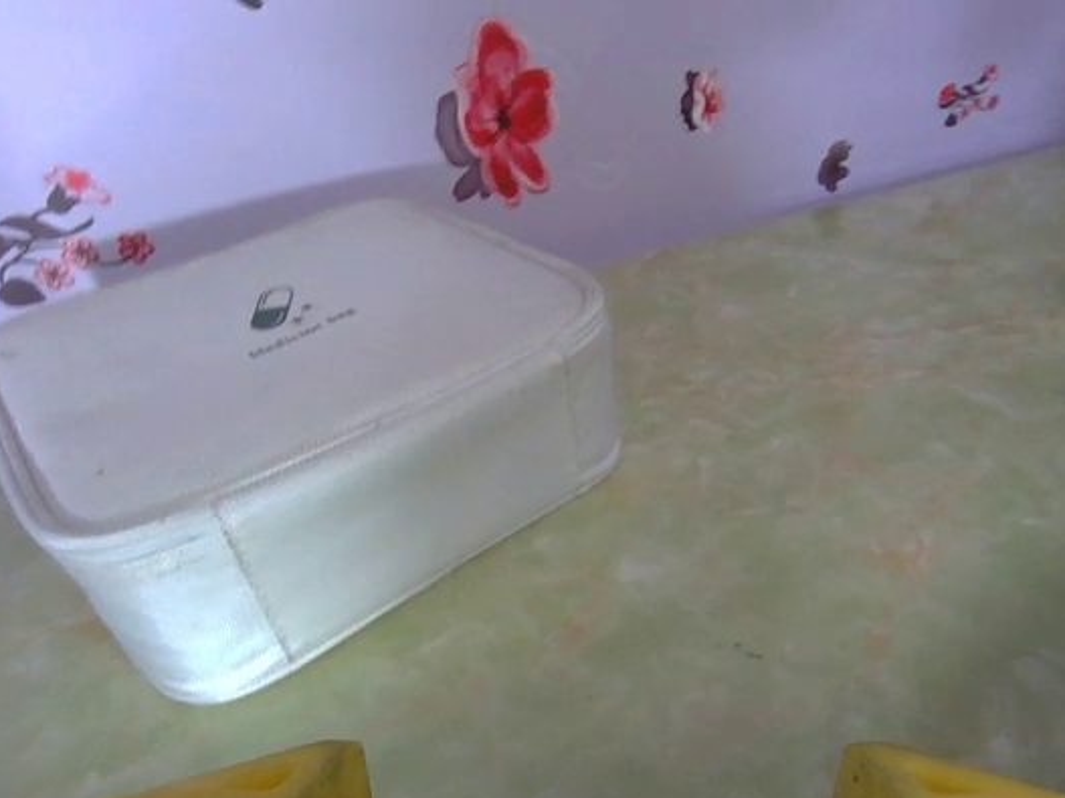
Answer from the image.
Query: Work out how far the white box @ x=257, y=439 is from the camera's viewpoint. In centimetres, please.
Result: 30.1
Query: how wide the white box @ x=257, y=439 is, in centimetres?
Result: 23.5
